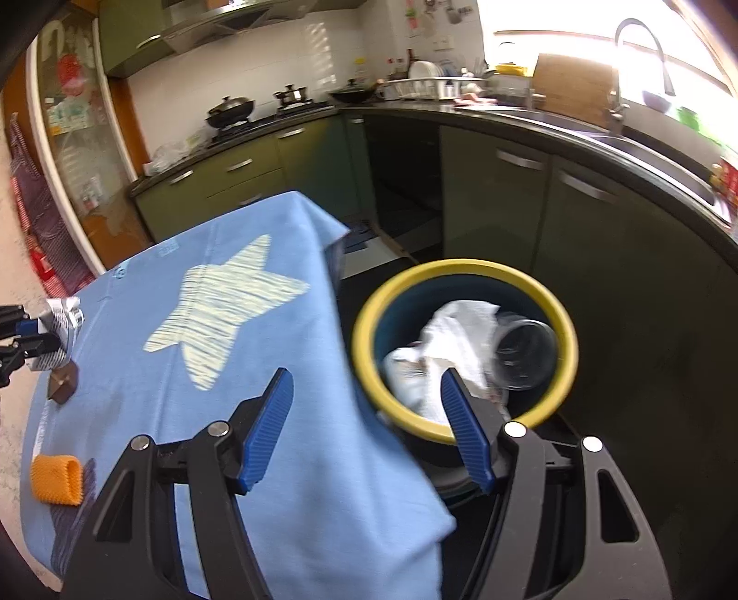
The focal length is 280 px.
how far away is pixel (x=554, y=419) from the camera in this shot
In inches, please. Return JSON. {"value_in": 28.2}
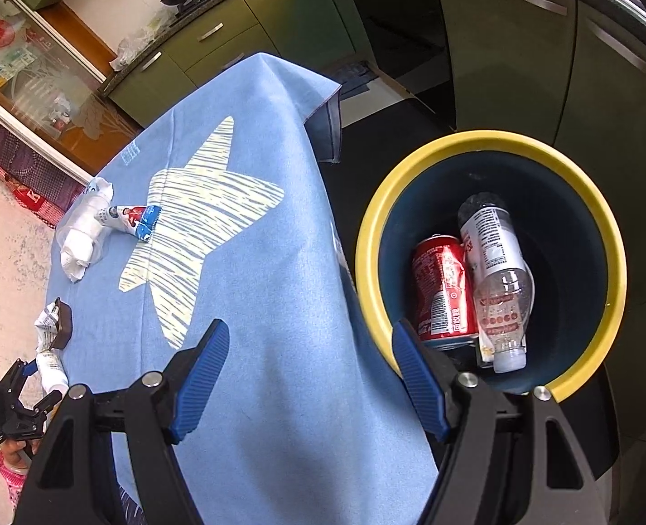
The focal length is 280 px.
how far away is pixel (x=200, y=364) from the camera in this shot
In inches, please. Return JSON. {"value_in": 3.3}
